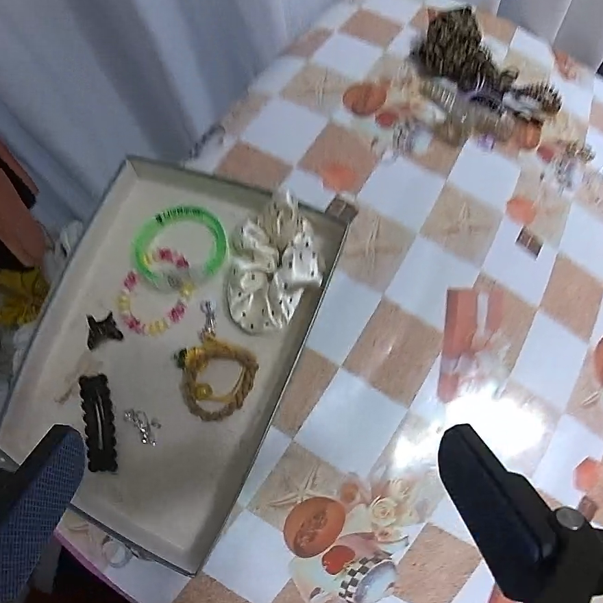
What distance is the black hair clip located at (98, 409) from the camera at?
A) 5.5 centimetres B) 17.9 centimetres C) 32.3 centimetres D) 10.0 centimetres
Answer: C) 32.3 centimetres
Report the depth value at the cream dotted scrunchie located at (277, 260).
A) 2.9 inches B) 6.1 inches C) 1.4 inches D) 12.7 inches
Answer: D) 12.7 inches
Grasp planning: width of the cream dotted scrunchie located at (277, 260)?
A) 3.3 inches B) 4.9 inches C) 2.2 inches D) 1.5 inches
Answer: A) 3.3 inches
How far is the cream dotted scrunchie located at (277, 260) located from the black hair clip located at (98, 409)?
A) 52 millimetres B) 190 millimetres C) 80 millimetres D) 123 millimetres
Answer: B) 190 millimetres
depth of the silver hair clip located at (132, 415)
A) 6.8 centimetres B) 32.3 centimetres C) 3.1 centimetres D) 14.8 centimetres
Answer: B) 32.3 centimetres
